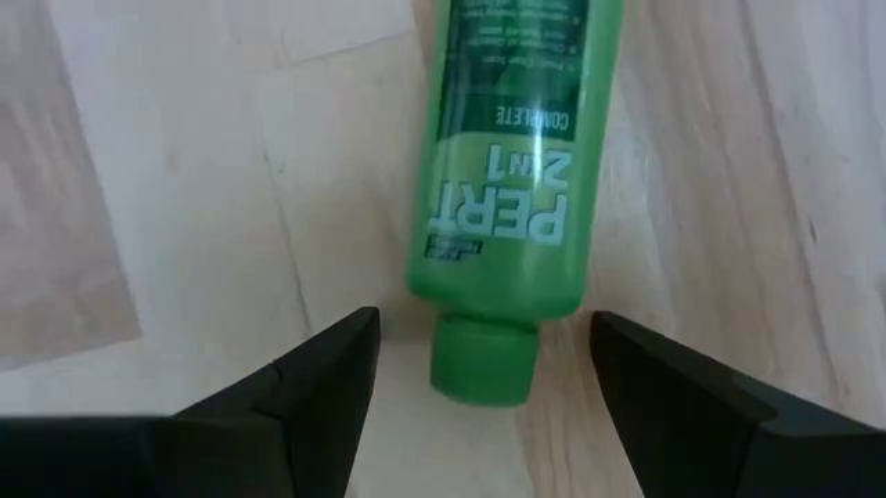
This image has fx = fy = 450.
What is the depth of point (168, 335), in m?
0.115
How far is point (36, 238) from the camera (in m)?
0.116
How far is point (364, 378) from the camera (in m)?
0.093
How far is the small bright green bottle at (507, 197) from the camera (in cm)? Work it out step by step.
Actual size ≈ 3.4 cm
Opposite edges: (419, 188), (593, 207)
Size in pixels = √((593 − 419)² + (207 − 188)²) = 175 px
Depth = focal length × actual size ÷ size in pixels = 450 × 3.4 ÷ 175 = 8.7 cm
